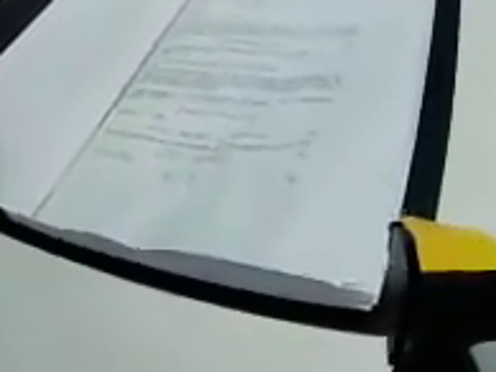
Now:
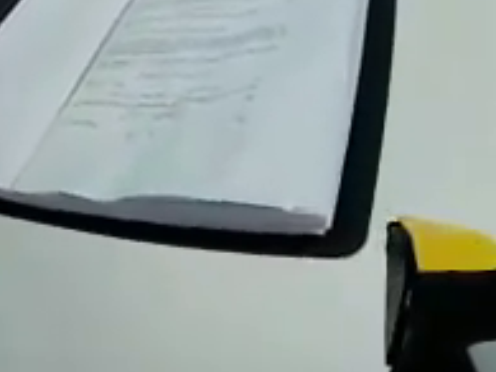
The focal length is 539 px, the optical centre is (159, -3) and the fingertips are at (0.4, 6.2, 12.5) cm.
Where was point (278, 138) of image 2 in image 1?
[331, 204]
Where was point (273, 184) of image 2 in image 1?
[324, 255]
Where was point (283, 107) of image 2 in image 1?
[338, 169]
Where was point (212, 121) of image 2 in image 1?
[259, 174]
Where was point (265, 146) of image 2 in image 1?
[317, 211]
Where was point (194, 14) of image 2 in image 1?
[240, 47]
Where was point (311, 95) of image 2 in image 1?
[367, 159]
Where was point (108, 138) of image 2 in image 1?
[143, 177]
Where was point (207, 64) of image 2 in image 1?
[254, 108]
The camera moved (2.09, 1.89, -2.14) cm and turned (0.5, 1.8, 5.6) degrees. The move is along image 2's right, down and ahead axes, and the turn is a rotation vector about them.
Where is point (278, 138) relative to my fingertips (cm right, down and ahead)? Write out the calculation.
In image 1: (331, 204)
Lens distortion: too large to triangulate
Depth ≈ 22.6 cm
Right of the camera ≈ 5.2 cm
Down from the camera ≈ 6.2 cm
Offset = (right, down, depth) − fingertips = (5.2, 6.2, 22.6) − (0.4, 6.2, 12.5) = (4.8, 0.0, 10.1) cm
Between the fingers? no
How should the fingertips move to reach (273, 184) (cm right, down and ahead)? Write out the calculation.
In image 1: (324, 255)
Lens distortion: too large to triangulate
Depth ≈ 20.8 cm
Right of the camera ≈ 4.7 cm
Down from the camera ≈ 7.7 cm
Offset = (right, down, depth) − fingertips = (4.7, 7.7, 20.8) − (0.4, 6.2, 12.5) = (4.3, 1.5, 8.3) cm
Between the fingers? no
